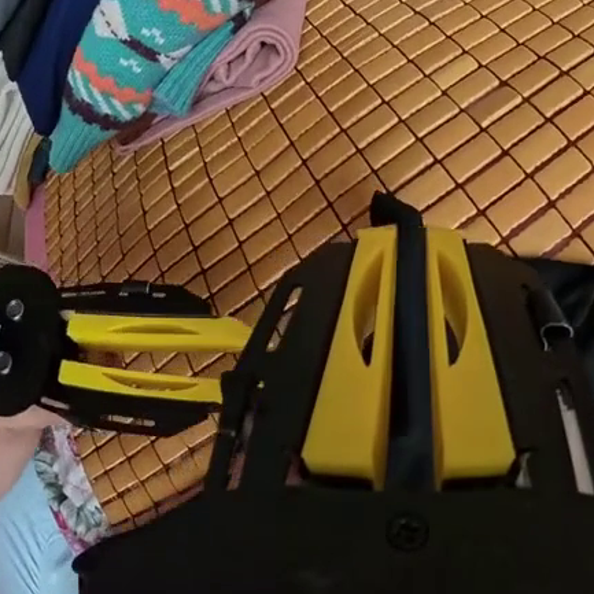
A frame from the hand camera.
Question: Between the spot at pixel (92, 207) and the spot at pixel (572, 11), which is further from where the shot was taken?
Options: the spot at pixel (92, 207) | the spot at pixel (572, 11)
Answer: the spot at pixel (92, 207)

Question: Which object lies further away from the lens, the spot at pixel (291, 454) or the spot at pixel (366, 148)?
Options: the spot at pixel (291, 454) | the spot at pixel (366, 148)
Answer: the spot at pixel (366, 148)

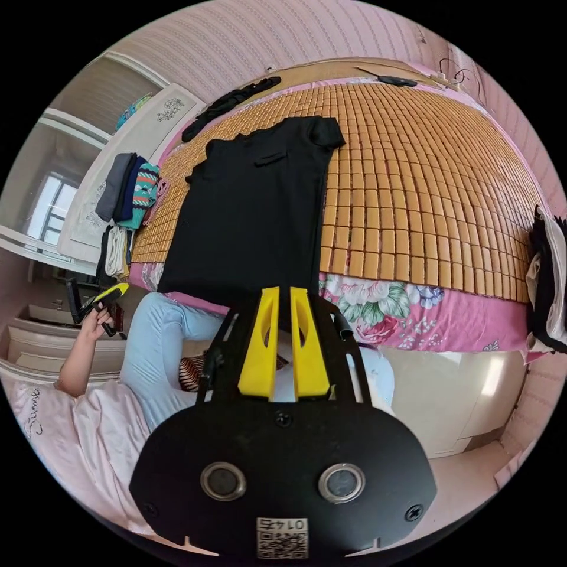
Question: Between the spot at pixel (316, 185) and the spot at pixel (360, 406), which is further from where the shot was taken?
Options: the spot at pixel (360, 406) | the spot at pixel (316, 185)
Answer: the spot at pixel (316, 185)

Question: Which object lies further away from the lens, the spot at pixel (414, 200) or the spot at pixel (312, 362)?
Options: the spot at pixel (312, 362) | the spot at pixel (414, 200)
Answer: the spot at pixel (414, 200)

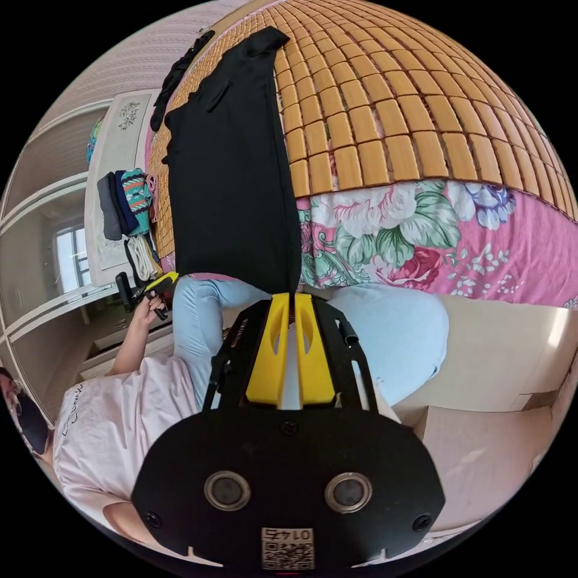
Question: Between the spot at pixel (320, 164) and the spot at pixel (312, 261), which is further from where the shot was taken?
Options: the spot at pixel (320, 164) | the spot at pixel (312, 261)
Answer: the spot at pixel (312, 261)

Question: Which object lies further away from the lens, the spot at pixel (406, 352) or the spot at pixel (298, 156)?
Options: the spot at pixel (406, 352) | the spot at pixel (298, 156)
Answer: the spot at pixel (298, 156)

